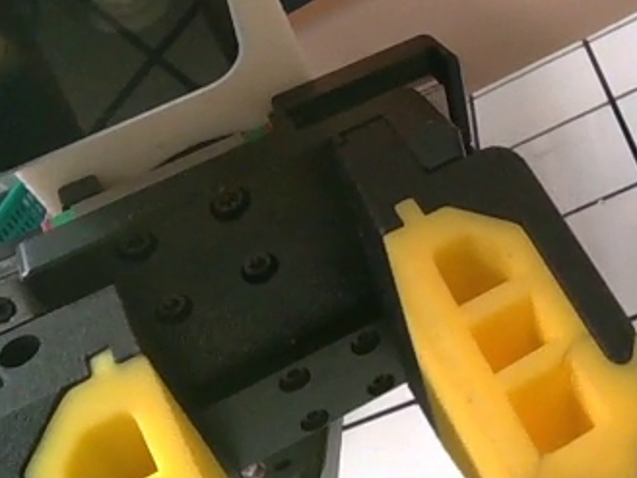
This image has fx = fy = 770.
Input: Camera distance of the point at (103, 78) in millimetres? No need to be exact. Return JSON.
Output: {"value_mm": 97}
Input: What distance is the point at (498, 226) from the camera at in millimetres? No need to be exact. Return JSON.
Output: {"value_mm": 114}
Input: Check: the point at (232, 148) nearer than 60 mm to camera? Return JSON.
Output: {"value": false}
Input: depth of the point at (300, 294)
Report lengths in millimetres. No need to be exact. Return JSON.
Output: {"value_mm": 144}
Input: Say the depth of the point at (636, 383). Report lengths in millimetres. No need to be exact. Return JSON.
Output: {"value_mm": 100}
